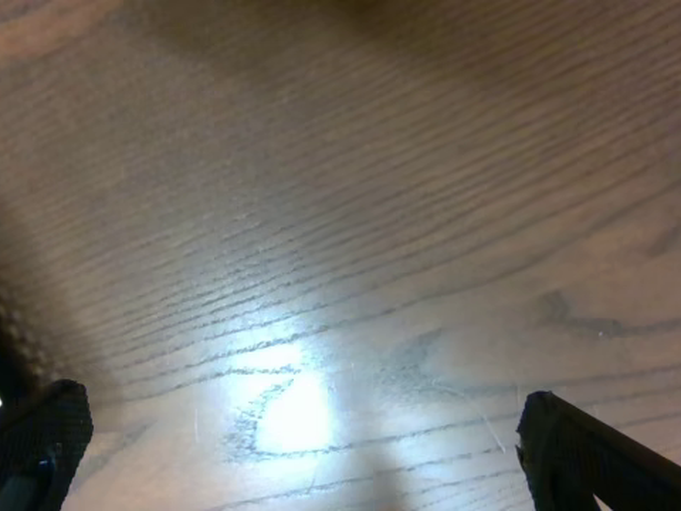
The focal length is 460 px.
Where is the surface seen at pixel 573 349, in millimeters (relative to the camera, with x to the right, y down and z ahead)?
(112, 46, 232)

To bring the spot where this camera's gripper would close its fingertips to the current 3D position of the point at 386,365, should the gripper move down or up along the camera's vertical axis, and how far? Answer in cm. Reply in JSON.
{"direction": "down", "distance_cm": 2.0}

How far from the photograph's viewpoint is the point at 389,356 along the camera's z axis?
230 mm

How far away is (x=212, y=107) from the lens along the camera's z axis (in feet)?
0.64

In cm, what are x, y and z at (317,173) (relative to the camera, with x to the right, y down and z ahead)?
(-1.1, -3.6, 20.4)

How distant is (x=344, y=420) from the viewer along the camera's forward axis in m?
0.24

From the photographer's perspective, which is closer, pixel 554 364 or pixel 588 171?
pixel 588 171

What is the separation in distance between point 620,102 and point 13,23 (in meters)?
0.26

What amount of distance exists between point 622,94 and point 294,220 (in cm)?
14.7

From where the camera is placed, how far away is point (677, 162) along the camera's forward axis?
209 millimetres

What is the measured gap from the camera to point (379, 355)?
0.754 feet

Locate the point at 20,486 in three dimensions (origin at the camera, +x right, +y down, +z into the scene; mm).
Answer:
(-54, 39, 73)

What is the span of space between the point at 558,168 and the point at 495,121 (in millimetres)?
35

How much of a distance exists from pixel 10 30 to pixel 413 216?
191 millimetres

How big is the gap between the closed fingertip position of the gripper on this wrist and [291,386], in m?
0.14

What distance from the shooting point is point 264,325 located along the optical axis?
8.79 inches

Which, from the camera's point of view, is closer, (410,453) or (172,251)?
(172,251)

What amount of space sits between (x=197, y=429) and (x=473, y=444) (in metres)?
0.14

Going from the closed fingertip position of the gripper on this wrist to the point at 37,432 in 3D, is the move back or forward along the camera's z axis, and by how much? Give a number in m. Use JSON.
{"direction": "back", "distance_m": 0.018}

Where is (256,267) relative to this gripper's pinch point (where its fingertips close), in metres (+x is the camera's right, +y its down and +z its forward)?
(-0.032, -0.029, 0.120)

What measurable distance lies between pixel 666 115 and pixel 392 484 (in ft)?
0.71

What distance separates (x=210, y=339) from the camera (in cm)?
22.4

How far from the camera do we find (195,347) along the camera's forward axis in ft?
0.74

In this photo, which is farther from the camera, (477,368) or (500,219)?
(477,368)

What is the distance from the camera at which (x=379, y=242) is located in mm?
214
